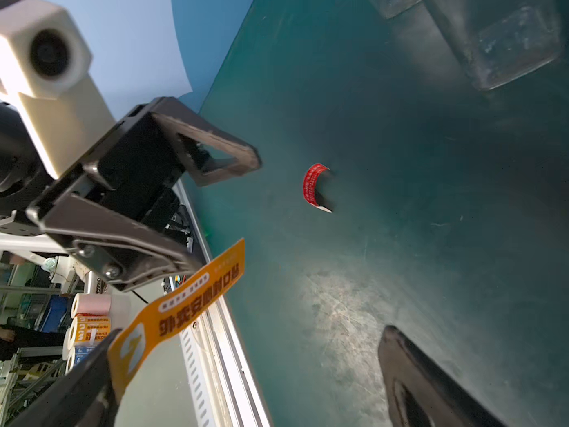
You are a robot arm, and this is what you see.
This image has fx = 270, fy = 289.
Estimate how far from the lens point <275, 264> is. 36.2 cm
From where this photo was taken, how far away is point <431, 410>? 7.9 cm
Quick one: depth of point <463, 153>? 24.5 cm
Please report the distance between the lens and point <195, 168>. 18.6 cm
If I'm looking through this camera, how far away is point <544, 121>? 21.6 cm
